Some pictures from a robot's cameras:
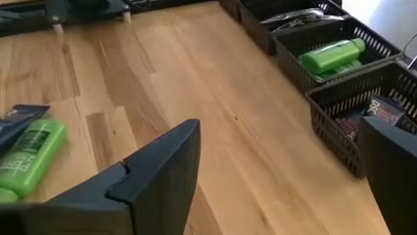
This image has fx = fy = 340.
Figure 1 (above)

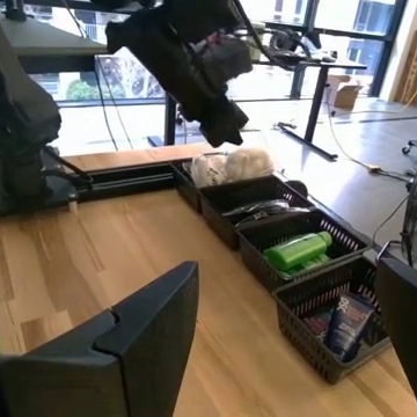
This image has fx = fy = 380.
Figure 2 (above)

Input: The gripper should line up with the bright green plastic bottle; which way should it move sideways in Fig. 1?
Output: left
